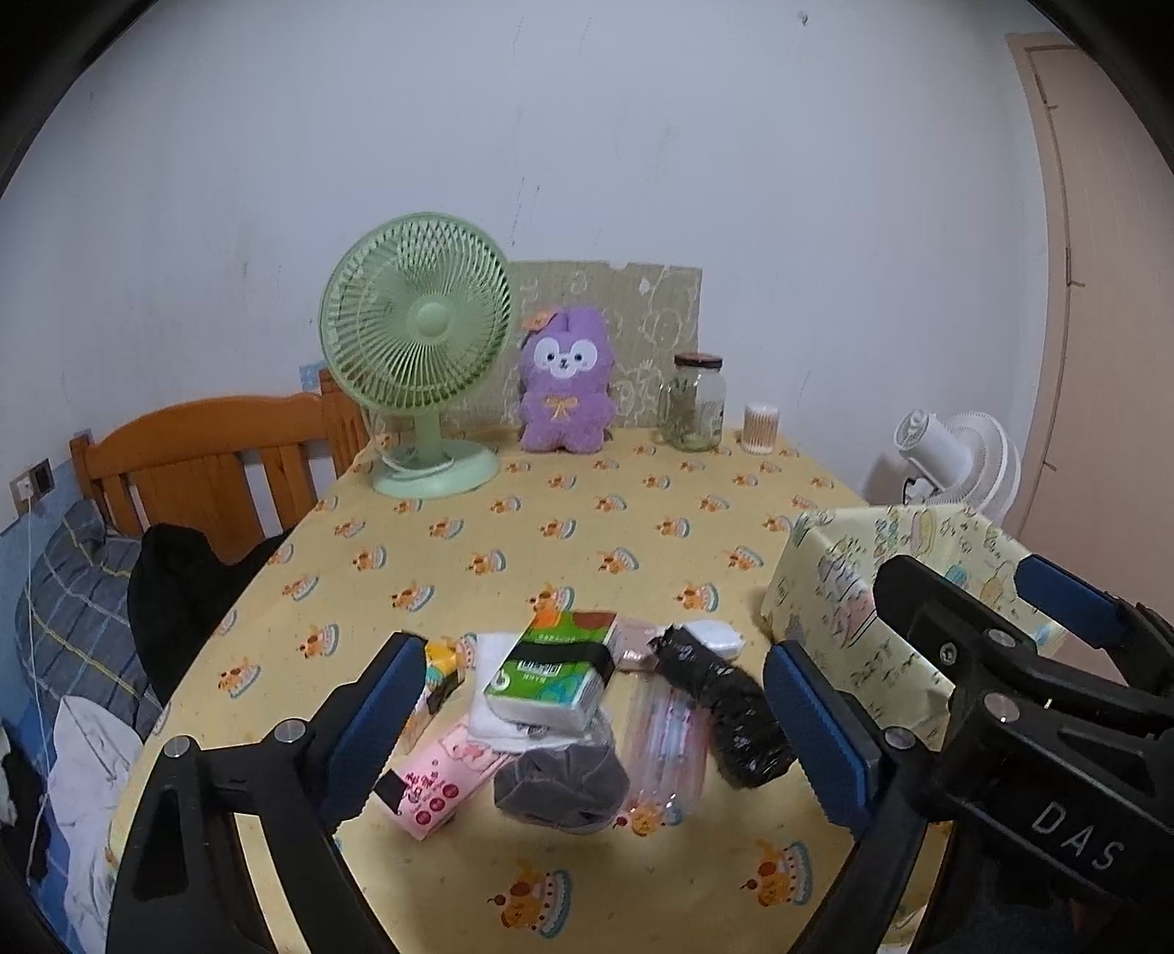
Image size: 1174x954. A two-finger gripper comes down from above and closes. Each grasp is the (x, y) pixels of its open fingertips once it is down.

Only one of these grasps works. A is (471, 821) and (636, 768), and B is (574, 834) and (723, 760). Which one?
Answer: A

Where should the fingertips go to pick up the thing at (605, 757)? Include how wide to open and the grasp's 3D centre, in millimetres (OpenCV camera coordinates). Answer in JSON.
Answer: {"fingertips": [[478, 798], [643, 799]], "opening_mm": 77, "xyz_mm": [-15, 133, 178]}

